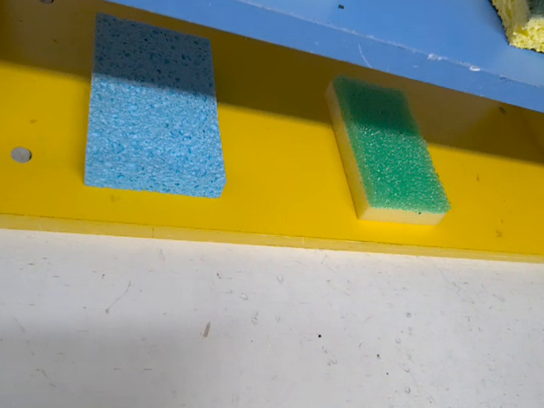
Input: Putting the blue sponge @ (152,148) into the spot the bright green foam sponge @ (393,181) currently occupies means moving it which way in the image, left or right?
Output: Right
Input: If crop_x is updated from the blue sponge @ (152,148)'s center x to the bright green foam sponge @ (393,181)'s center x, does the crop move toward the left or right?
Output: Right
